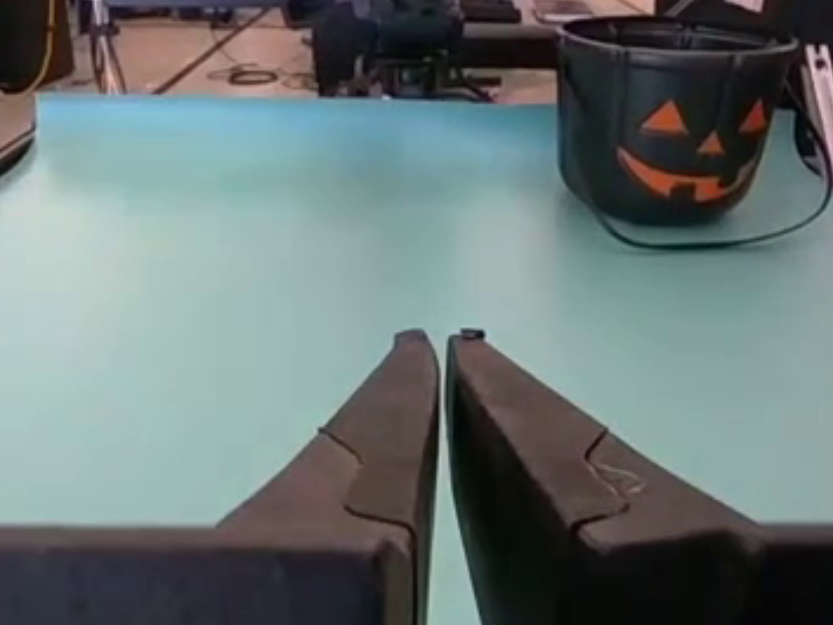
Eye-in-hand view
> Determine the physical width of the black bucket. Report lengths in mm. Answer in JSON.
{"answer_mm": 144}
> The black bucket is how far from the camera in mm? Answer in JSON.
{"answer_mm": 507}
